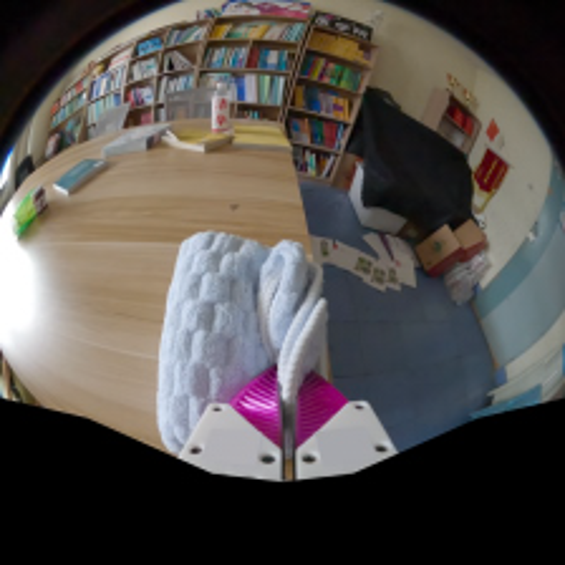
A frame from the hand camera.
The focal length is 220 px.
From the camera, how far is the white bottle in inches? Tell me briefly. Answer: It's roughly 19.6 inches from the lens.
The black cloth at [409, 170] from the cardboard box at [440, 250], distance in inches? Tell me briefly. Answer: Around 27.4 inches.
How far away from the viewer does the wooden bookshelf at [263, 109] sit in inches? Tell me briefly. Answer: 60.6 inches.
